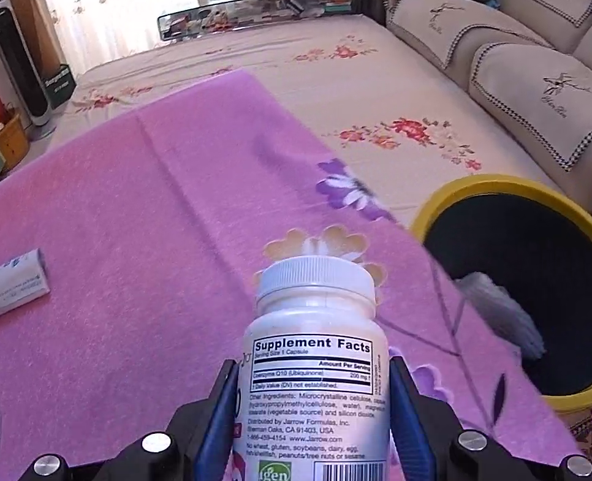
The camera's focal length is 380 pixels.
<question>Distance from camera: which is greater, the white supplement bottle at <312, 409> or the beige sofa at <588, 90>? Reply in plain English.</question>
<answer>Of the white supplement bottle at <312, 409> and the beige sofa at <588, 90>, the more distant from the viewpoint is the beige sofa.</answer>
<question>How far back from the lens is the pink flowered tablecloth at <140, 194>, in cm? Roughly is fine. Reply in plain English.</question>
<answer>The distance between the lens and the pink flowered tablecloth at <140, 194> is 27 cm.</answer>
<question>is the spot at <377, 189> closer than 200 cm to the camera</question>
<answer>yes</answer>
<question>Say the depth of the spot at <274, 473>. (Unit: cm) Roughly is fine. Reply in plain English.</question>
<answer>From the viewpoint of this photo, the spot at <274, 473> is 8 cm away.</answer>
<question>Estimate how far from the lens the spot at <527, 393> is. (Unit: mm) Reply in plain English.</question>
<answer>The spot at <527, 393> lies at roughly 163 mm from the camera.</answer>
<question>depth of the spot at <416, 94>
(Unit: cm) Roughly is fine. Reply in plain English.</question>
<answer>The spot at <416, 94> appears at a camera distance of 136 cm.</answer>
